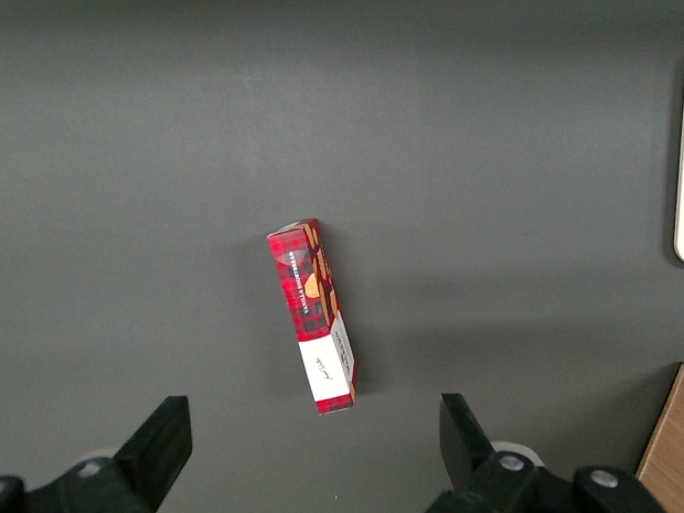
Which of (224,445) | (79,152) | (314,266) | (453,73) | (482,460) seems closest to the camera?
(482,460)

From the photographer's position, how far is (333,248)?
555mm

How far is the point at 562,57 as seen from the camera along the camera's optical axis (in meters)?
0.502

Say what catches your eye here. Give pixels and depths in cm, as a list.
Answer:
- red cookie box (313, 316): 47.0 cm

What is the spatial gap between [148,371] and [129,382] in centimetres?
3.4

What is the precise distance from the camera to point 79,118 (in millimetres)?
542

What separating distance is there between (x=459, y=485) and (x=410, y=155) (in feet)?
1.496

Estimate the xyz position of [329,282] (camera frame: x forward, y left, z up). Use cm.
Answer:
(54.1, 1.6, -3.4)

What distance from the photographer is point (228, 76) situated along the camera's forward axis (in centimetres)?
52.6

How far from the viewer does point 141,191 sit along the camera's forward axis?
1.821ft

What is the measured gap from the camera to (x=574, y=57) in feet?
1.646

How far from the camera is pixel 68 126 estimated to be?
1.787 ft

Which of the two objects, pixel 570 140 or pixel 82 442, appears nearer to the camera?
pixel 570 140

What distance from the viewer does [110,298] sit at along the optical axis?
22.90 inches

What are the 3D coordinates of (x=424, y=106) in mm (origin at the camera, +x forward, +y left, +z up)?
(520, -100, 182)

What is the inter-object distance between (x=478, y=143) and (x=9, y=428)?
767 mm

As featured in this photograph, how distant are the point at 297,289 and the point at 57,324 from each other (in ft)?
1.228

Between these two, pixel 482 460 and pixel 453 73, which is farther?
pixel 453 73
